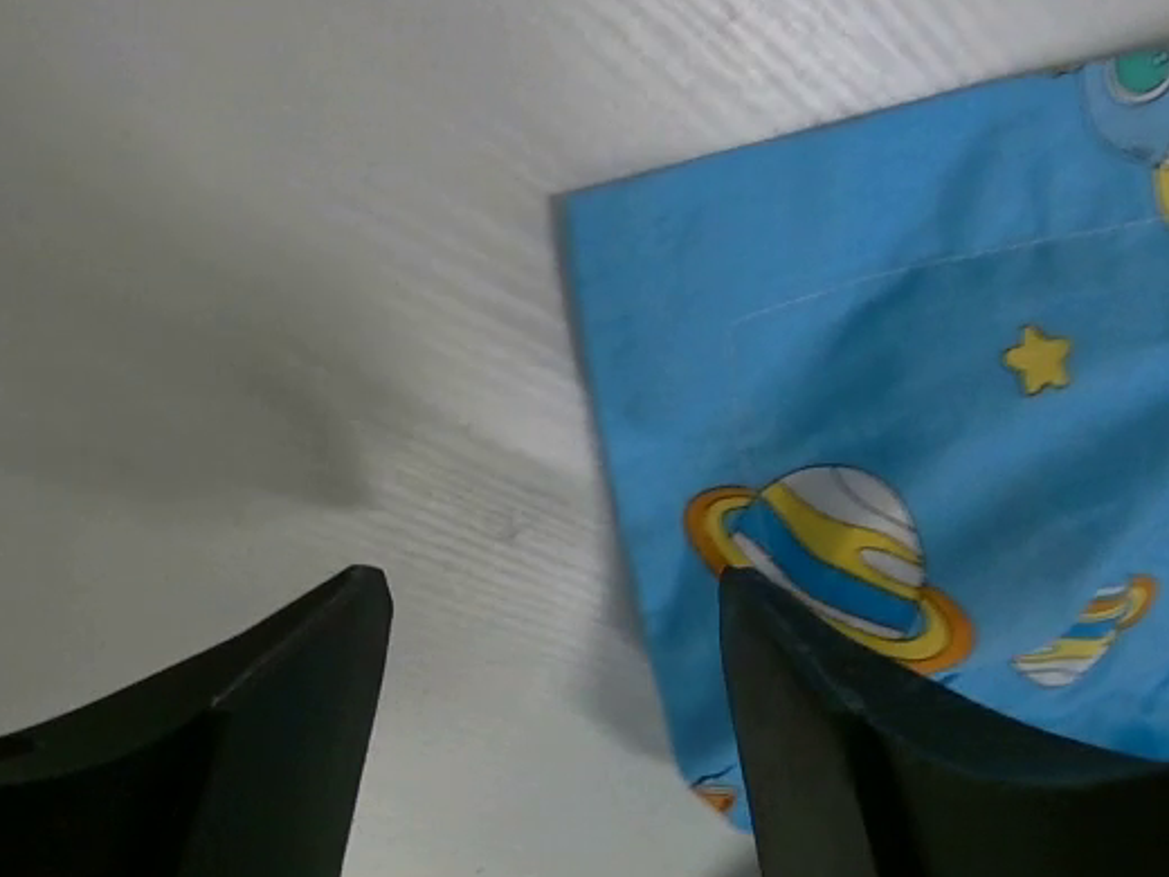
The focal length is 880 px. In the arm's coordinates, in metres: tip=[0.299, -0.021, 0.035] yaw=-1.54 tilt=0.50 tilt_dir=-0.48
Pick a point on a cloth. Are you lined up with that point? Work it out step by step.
Cloth: pixel (943, 363)
Spot straight below the gripper: (520, 519)
Error right in the image ≈ 0.089 m
Error up in the image ≈ 0.024 m
Image right, in the arm's axes = (cos(yaw), sin(yaw)) = (cos(-1.54), sin(-1.54)) = (0.031, -1.000)
Image up, in the arm's axes = (-sin(yaw), cos(yaw)) = (1.000, 0.031)
Move = error right × image right + error up × image up = 0.089 × (0.031, -1.000) + 0.024 × (1.000, 0.031) = (0.027, -0.088) m
New position = tip + move = (0.299, -0.021) + (0.027, -0.088) = (0.326, -0.109) m
Distance to move = √(0.027² + (-0.088)²) = 0.092 m
Lined up (within 0.02 m)? 0.092 ≥ 0.02, so no
